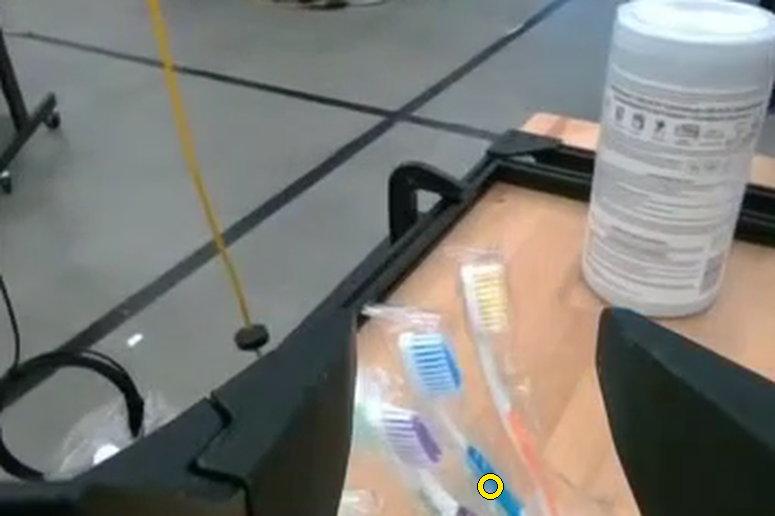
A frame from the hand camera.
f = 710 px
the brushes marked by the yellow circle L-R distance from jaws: Right: 2.1 centimeters
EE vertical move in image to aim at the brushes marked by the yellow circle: Down
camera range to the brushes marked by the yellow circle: 26.7 centimeters
